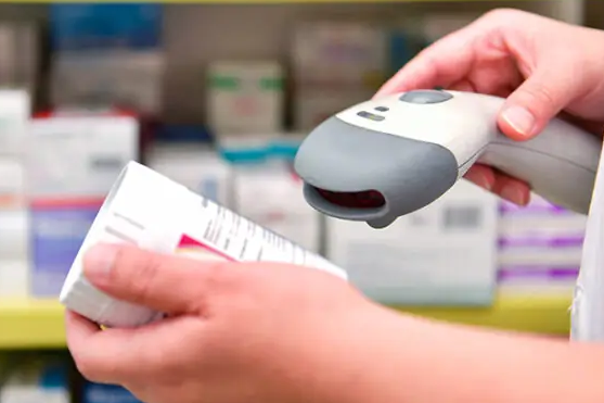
Along the camera's viewing axis, the handheld barcode scanner @ (434, 155) is 72.5 centimeters out.
The extra depth of pixel (112, 143) over pixel (202, 218) is 49.2 centimeters.
The depth of the white packaging box @ (424, 251) is 120.0 centimeters.
The distance from the camera to pixel (79, 19) is 137.9 centimeters.
Measured from the camera, pixel (253, 78) is 132.5 centimeters away.
The 3D distance between the white packaging box @ (424, 251) and the handheld barcode scanner @ (434, 155) comes to 48.9 centimeters.
